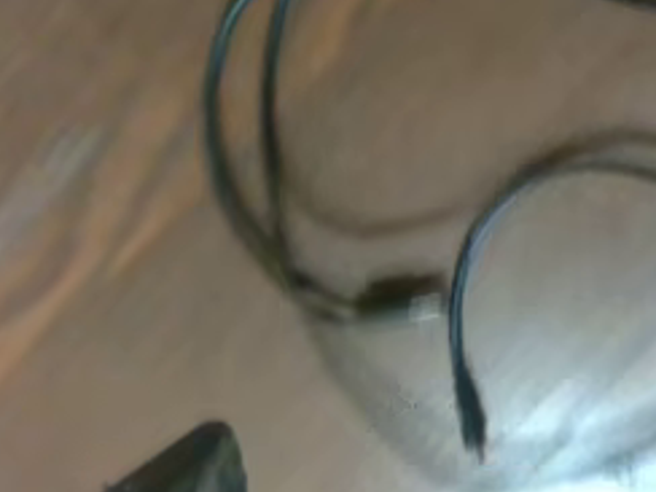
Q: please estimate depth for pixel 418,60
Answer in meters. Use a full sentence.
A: From the viewpoint of this photo, pixel 418,60 is 0.309 meters away.
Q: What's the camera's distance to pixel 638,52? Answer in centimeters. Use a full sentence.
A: The z-distance from the camera to pixel 638,52 is 28.3 centimeters.
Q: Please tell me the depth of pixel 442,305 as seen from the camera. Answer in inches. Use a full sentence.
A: Pixel 442,305 sits 13.0 inches from the camera.
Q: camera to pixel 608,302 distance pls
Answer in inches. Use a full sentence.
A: From the viewpoint of this photo, pixel 608,302 is 12.2 inches away.
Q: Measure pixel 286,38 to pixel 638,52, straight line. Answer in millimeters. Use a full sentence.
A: The 3D distance between pixel 286,38 and pixel 638,52 comes to 127 millimeters.
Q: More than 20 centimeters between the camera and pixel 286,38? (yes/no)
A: yes
